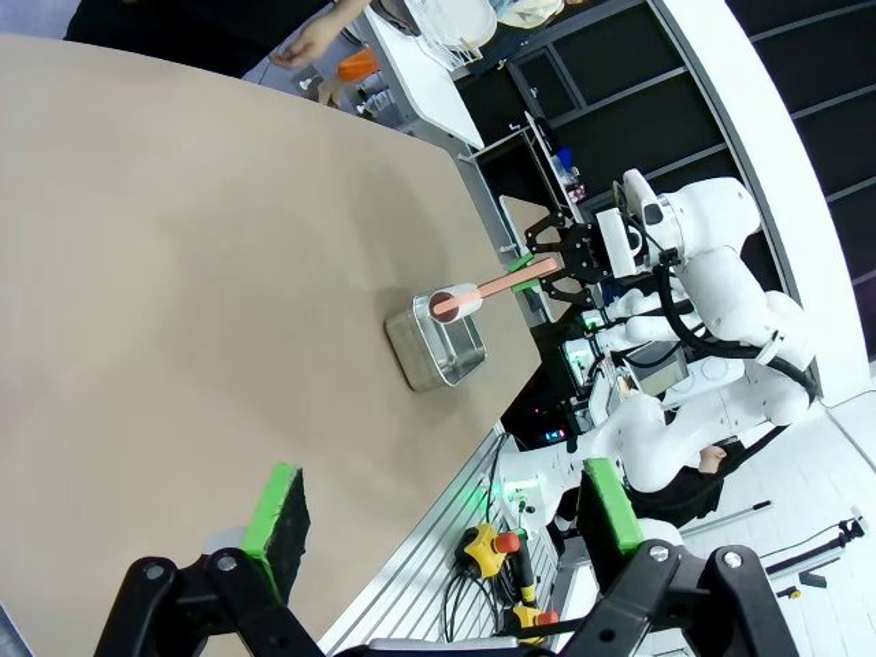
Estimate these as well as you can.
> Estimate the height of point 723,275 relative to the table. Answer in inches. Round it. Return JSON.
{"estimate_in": 17}
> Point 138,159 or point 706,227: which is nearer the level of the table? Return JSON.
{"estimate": "point 138,159"}
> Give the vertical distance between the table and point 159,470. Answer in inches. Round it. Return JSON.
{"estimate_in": 0}
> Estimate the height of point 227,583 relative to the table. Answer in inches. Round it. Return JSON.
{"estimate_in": 9}
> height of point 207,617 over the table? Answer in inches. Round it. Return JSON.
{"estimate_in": 9}
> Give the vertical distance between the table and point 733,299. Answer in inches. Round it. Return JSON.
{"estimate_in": 17}
